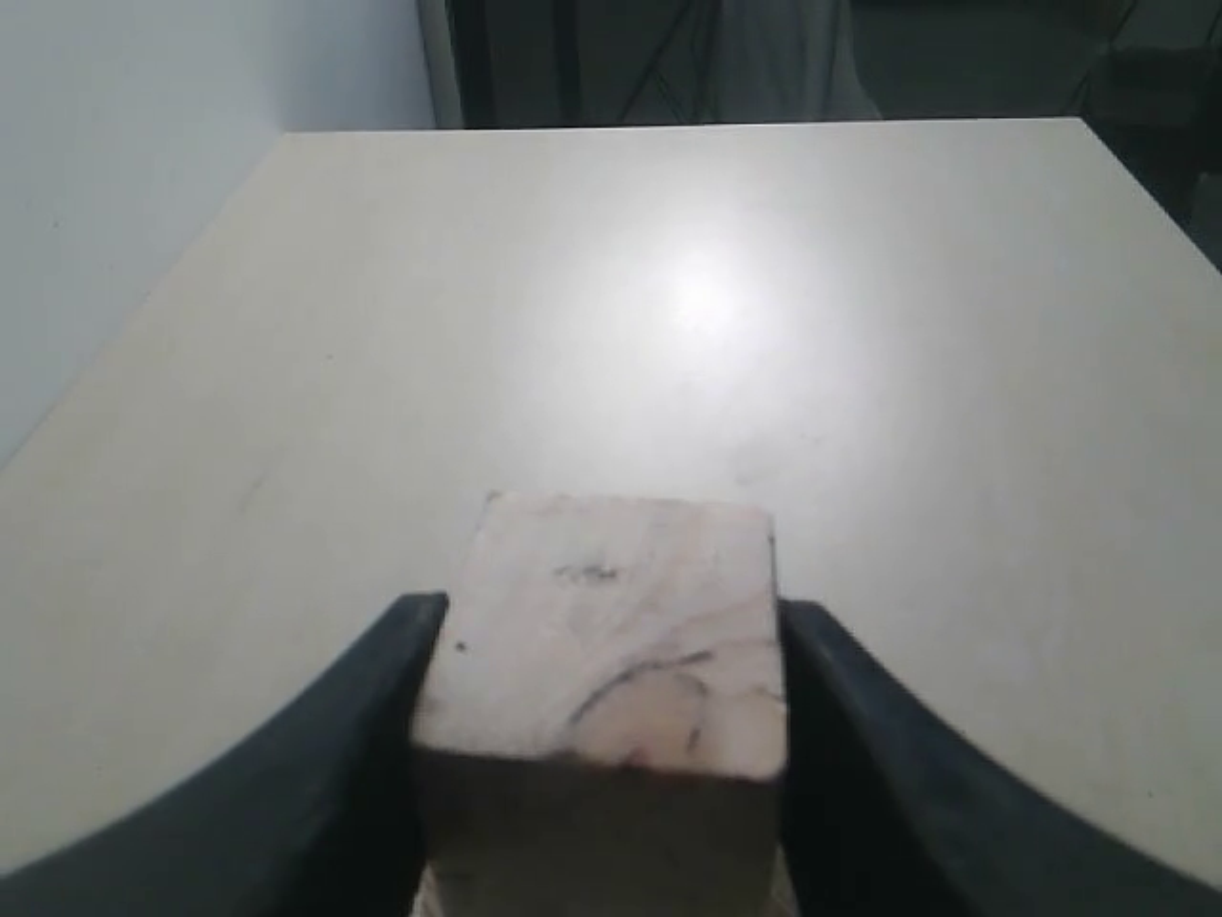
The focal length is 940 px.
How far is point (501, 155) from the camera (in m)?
0.794
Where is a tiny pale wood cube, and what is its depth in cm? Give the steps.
Position in the image: (600, 717)
Endpoints: (419, 705), (783, 705)
Apparent span = 783 - 419 = 364 px
Real span ≈ 3.8 cm
Distance from the camera = focal length · real span / apparent span = 940 · 3.8 / 364 = 9.8 cm
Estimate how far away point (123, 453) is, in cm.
49.9
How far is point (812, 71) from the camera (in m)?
1.977
